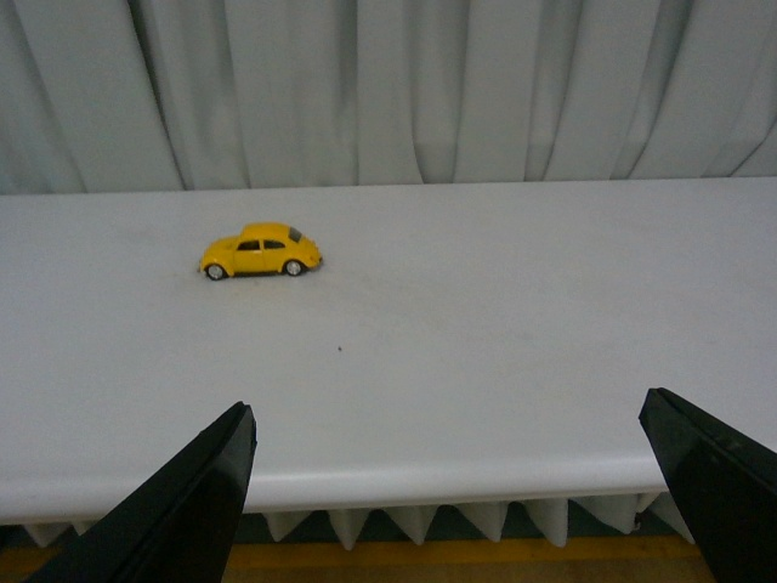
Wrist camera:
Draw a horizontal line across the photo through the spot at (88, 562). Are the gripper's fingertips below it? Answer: no
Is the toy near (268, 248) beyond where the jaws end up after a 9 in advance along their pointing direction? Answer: yes
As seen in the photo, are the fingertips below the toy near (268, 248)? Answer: yes
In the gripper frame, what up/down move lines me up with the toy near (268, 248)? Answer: down: 5.2 in
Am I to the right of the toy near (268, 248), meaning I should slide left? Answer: yes
